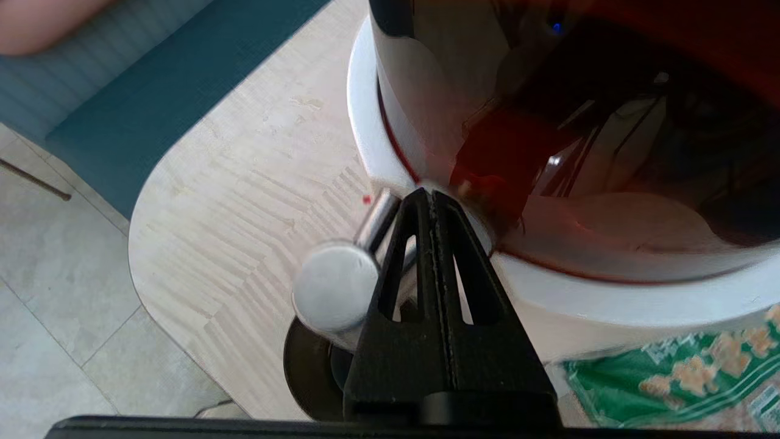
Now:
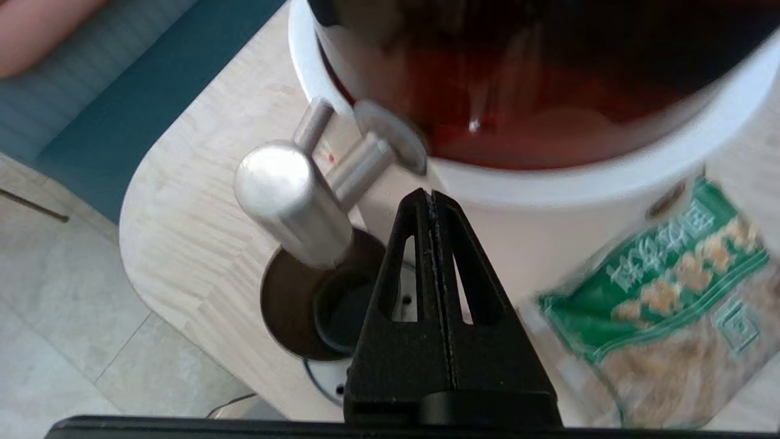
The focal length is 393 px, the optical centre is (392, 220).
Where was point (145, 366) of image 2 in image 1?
[135, 355]
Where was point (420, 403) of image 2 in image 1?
on the gripper
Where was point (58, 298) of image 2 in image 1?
[53, 277]
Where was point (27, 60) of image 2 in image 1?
[46, 39]
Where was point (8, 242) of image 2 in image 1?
[7, 215]
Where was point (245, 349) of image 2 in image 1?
[251, 374]
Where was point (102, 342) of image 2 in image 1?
[93, 327]
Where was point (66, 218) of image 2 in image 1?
[68, 196]
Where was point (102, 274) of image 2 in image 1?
[99, 256]
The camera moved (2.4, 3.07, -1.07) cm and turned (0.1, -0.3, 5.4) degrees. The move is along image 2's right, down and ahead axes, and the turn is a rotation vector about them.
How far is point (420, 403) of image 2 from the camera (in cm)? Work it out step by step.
Same point in image 1: it moves with the camera, so can't triangulate
Estimated depth ≈ 6.5 cm
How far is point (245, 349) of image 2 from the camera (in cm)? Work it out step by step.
Same point in image 1: (251, 374)
Lens distortion: small
Without the rotation = (251, 374) rotated by (-0.1, 0.3, -5.4) degrees = (268, 387)
Disparity in y = 387 - 349 = 38 px
Pixels from centre = 387 - 220 = 167 px
Depth = (focal length × move down - pixels from centre × move ahead) / disparity = (393 × 3.07 - 167 × (-1.07)) / 38 = (1206.51 - (-178.69)) / 38 = 1385.2 / 38 = 36.5 cm
